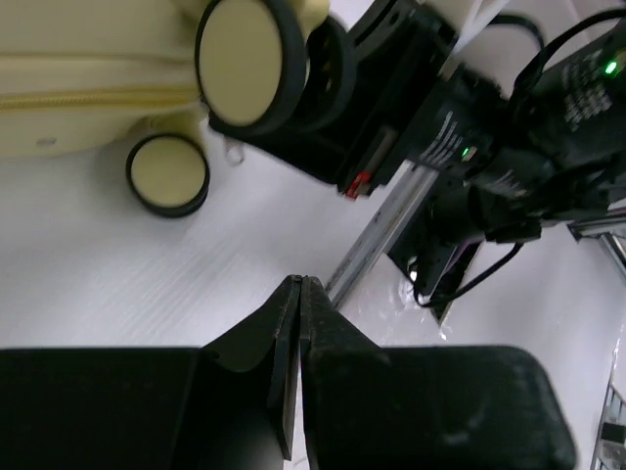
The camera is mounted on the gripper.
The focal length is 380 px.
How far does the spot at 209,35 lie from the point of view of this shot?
About 0.134 m
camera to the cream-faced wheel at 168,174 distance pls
About 0.279 m
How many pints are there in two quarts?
There are four pints in two quarts.
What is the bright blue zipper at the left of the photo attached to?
The zipper is yellow, not blue, and it is on a pale yellow, bag-like item.
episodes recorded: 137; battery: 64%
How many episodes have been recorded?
137 episodes have been recorded.
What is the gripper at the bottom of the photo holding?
Nothing.
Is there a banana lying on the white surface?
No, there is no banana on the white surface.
